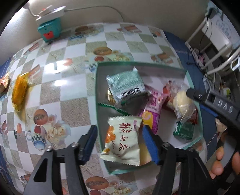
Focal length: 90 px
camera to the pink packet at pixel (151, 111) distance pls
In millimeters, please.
That's 163 mm.

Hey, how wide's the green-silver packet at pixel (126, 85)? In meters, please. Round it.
My estimate is 0.06 m.

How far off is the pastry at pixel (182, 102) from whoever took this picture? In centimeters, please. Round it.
The pastry at pixel (182, 102) sits about 15 cm away.

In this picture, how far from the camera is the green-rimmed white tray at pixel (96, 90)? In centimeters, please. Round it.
That's 17 cm.

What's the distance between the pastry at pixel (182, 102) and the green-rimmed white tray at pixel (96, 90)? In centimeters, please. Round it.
My estimate is 17 cm.

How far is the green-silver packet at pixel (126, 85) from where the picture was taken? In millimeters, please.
The depth is 156 mm.

